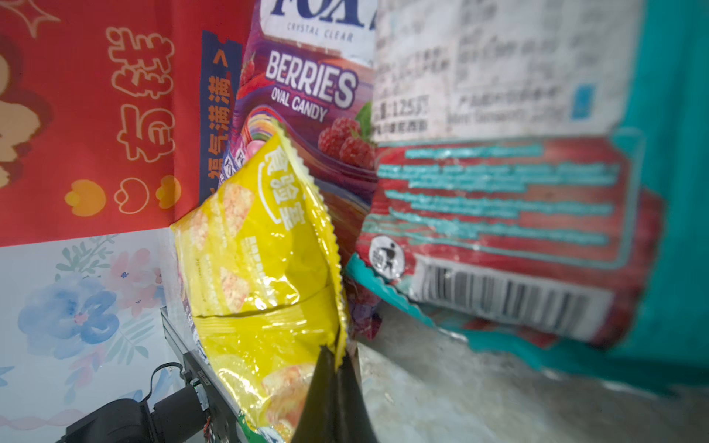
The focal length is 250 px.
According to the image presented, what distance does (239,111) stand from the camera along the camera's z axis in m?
0.137

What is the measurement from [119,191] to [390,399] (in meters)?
0.178

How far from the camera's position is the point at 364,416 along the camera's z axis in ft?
0.205

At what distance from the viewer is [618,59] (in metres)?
0.037

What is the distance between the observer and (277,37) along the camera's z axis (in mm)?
111

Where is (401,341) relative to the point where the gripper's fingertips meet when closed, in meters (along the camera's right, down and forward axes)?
(0.033, 0.004, 0.026)

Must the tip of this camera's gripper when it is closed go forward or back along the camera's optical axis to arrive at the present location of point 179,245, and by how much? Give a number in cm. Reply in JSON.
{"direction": "forward", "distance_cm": 3.9}

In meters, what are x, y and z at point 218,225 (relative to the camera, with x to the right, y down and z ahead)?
(-0.049, 0.001, 0.105)

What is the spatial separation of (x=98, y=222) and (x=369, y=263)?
15.0 centimetres

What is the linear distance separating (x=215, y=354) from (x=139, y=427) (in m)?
0.324

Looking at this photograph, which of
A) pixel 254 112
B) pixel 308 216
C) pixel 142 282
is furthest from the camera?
pixel 142 282

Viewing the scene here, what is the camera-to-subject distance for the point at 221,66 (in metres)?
0.147

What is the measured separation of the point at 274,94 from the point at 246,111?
0.083 feet

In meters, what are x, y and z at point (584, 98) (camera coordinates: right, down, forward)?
(0.039, -0.018, 0.039)

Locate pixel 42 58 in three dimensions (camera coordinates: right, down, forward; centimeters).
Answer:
(-11.4, -6.0, 9.7)

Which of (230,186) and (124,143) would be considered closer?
(230,186)

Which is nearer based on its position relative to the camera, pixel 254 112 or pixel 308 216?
pixel 308 216

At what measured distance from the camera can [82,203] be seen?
0.126 meters

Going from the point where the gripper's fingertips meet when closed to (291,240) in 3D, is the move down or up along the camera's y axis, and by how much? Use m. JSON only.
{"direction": "up", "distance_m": 0.044}

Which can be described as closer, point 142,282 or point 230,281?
point 230,281

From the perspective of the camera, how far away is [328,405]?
66 mm

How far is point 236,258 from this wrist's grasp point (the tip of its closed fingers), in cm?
5.3

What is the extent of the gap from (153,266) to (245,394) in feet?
2.055

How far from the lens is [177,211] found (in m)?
0.160

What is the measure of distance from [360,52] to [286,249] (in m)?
0.069

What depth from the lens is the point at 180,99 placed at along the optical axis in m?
0.137

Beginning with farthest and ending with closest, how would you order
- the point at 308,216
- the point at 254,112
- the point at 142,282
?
the point at 142,282
the point at 254,112
the point at 308,216
